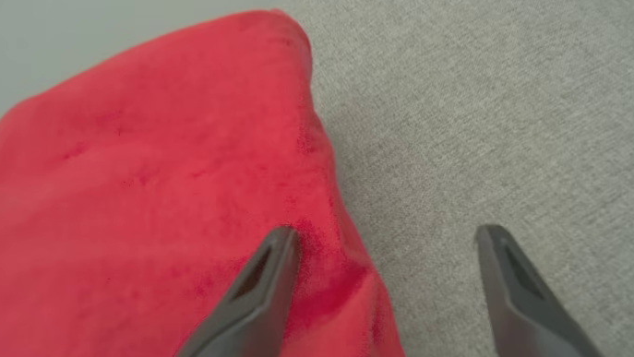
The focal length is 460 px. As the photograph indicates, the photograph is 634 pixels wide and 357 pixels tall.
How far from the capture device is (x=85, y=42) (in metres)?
0.50

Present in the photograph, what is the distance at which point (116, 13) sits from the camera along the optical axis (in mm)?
489

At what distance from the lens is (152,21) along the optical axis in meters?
0.51

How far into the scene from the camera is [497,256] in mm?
87

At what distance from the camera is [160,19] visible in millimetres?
506

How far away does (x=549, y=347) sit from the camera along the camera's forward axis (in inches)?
2.65

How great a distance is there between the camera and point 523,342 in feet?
0.24

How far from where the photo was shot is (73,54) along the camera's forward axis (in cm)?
50.7
